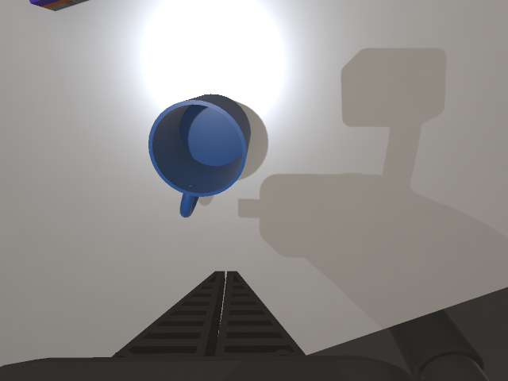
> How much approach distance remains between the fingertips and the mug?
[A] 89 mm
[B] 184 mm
B
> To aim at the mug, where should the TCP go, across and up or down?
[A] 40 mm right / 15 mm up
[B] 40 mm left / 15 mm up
B
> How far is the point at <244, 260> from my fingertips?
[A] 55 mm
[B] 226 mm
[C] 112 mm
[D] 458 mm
B
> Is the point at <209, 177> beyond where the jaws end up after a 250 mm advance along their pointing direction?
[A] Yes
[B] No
B
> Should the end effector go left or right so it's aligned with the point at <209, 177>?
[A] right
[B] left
B
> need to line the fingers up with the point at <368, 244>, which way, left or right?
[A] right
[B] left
A
